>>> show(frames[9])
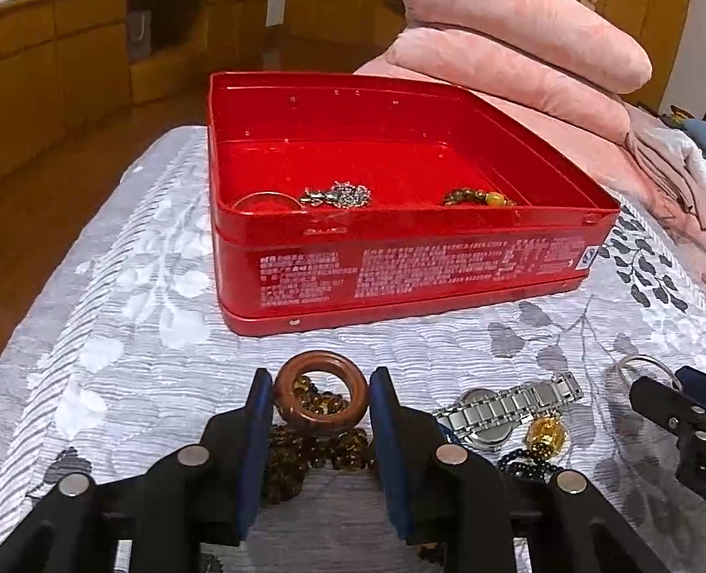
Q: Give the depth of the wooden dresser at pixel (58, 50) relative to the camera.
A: The estimated depth of the wooden dresser at pixel (58, 50) from the camera is 95.7 cm.
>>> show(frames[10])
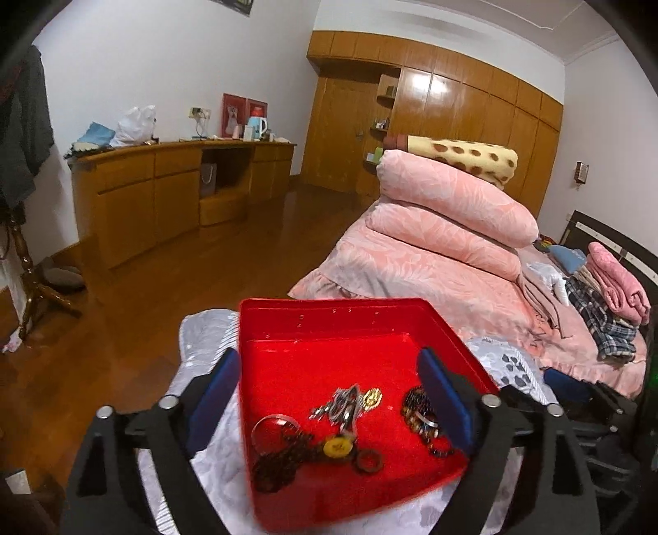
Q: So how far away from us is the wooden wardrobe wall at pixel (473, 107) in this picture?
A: The wooden wardrobe wall at pixel (473, 107) appears at a camera distance of 215.8 cm.
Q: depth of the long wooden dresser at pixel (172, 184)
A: Measured from the camera, the long wooden dresser at pixel (172, 184) is 120.3 cm away.
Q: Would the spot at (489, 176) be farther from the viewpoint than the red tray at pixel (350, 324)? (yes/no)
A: Yes.
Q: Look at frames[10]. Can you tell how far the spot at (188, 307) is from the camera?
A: From the look of it, the spot at (188, 307) is 98.6 cm from the camera.
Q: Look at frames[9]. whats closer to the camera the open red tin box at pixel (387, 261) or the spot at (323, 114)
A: Of the two, the open red tin box at pixel (387, 261) and the spot at (323, 114), the one nearest the camera is the open red tin box at pixel (387, 261).
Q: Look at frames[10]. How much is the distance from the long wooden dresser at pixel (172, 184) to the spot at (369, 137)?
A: In the real scene, the long wooden dresser at pixel (172, 184) and the spot at (369, 137) are separated by 284.3 cm, point to point.
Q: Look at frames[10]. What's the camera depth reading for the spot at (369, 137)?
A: The camera sees the spot at (369, 137) at a depth of 314.3 cm.
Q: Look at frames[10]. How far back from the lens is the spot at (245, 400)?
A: The camera sees the spot at (245, 400) at a depth of 21.9 cm.
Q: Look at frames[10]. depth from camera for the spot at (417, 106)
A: From the look of it, the spot at (417, 106) is 239.9 cm from the camera.
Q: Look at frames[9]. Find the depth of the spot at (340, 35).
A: The distance from the camera to the spot at (340, 35) is 324.5 cm.
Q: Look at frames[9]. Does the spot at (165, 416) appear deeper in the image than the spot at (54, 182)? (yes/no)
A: No.
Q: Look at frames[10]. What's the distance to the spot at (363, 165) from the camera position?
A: The distance between the camera and the spot at (363, 165) comes out to 334.0 cm.
